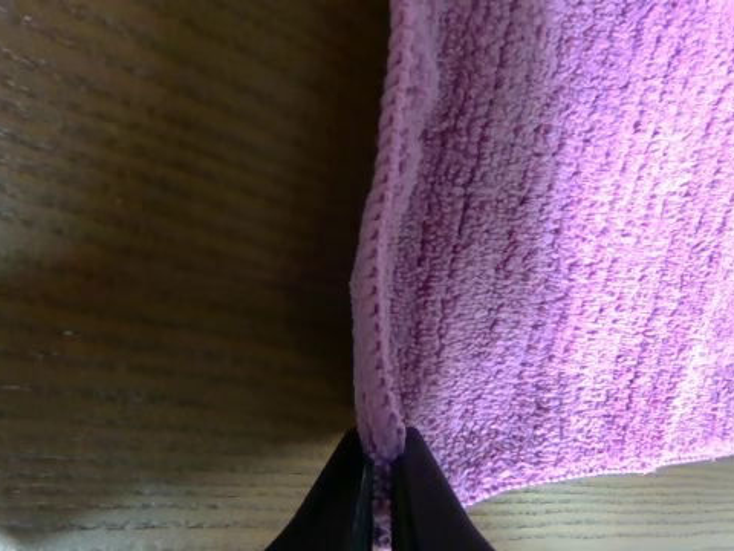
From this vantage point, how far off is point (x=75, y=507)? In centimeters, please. Close to 8.3 cm.
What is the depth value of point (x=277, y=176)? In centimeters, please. Around 8.4 cm.
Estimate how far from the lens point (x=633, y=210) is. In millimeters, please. Its depth is about 123 mm.
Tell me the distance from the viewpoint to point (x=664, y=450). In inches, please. Close to 6.1 in.
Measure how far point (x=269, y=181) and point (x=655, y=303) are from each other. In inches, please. They're about 4.4 in apart.
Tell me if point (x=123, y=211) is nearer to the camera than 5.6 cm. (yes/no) no
